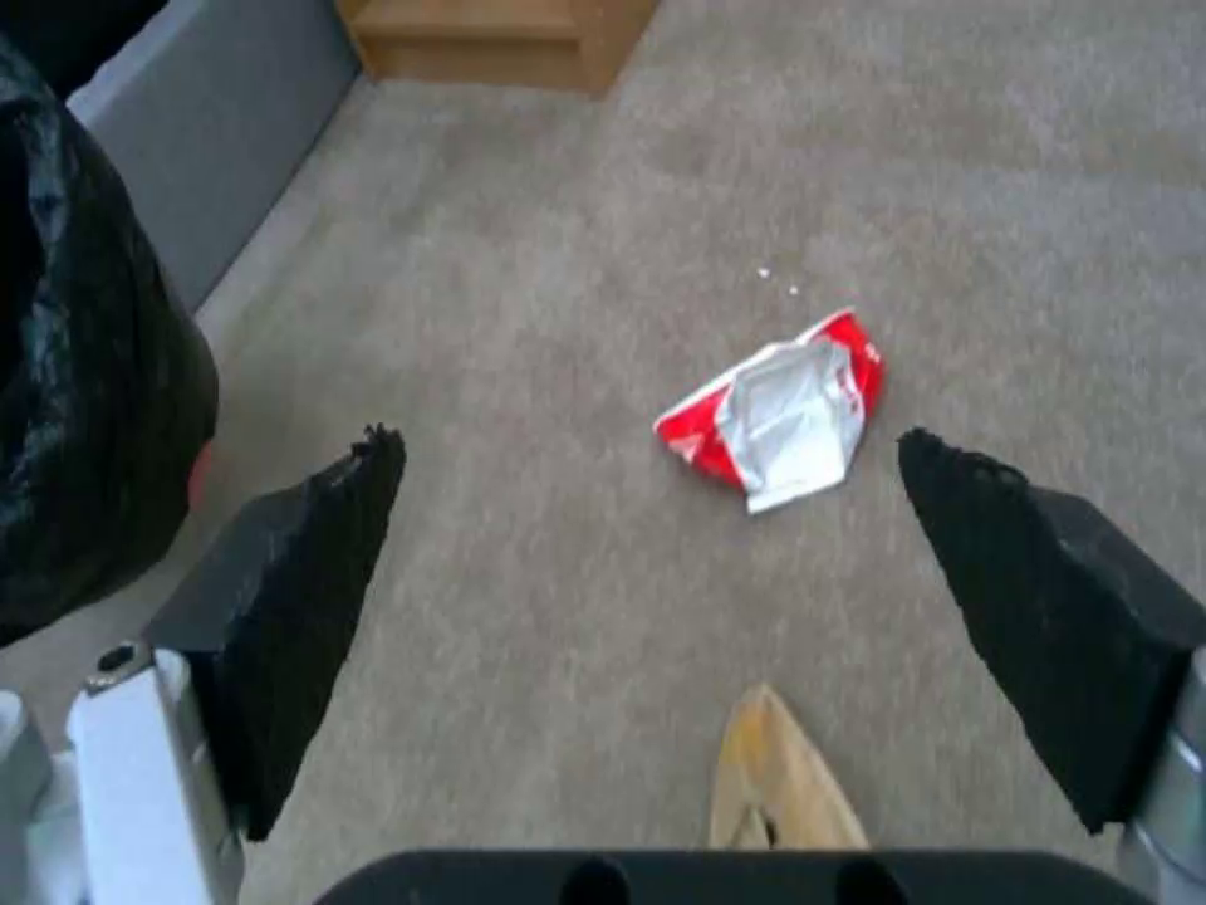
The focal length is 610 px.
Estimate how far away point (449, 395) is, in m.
0.56
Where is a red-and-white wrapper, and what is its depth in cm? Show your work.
Position in the image: (773, 429)
Edge pixels: (710, 473), (883, 363)
Size in pixels = √((883 - 710)² + (473 - 363)²) = 205 px
Real size ≈ 13.3 cm
Depth = focal length · real size / size in pixels = 610 · 13.3 / 205 = 39.6 cm
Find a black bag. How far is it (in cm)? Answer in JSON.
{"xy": [107, 368], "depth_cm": 31.2}
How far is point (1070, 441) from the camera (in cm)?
38.9
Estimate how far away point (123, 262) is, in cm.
32.6
